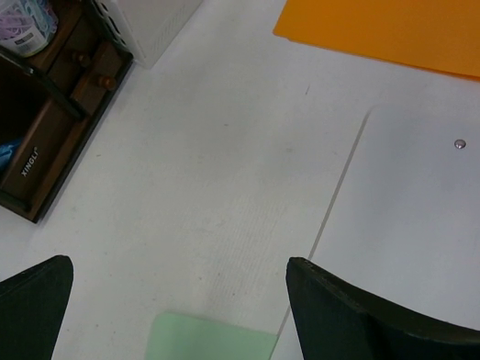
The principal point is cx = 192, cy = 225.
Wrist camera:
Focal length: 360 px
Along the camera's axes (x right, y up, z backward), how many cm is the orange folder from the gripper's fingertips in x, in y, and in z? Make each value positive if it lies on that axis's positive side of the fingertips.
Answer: (21.7, 18.8, -17.0)
